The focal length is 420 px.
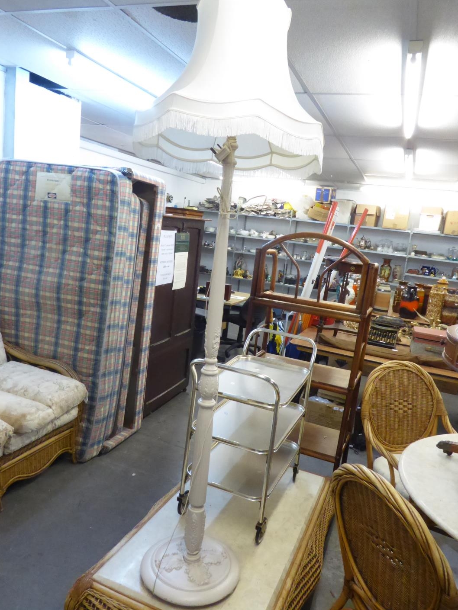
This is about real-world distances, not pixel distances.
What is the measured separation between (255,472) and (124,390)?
1261 millimetres

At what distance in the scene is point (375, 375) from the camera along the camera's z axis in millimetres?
2031

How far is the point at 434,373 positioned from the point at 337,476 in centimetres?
190

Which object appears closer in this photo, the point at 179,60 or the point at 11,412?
the point at 11,412

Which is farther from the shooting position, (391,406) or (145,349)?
(145,349)

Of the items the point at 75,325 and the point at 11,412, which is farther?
the point at 75,325

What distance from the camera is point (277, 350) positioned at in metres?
3.84

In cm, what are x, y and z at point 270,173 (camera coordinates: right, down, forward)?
(14, -44, 141)

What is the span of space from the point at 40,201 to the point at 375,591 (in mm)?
2475

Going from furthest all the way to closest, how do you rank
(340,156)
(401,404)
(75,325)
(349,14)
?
(340,156), (75,325), (401,404), (349,14)

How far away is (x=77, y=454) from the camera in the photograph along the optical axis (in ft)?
8.27

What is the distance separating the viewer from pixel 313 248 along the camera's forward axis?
7.45 m

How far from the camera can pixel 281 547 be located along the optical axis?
1.59m

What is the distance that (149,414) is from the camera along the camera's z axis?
327 centimetres

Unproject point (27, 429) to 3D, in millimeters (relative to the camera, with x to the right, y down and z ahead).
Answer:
(-972, 601, 2030)

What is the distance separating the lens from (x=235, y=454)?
6.18 ft

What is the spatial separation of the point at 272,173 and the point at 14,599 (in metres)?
1.84

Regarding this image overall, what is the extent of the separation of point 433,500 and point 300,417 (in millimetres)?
738

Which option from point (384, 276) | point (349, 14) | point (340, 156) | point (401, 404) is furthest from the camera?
point (384, 276)

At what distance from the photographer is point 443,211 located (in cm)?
666

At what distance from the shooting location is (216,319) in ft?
4.03

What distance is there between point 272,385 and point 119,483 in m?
1.45

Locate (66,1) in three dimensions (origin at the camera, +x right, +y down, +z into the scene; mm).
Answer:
(-746, -1392, 1940)
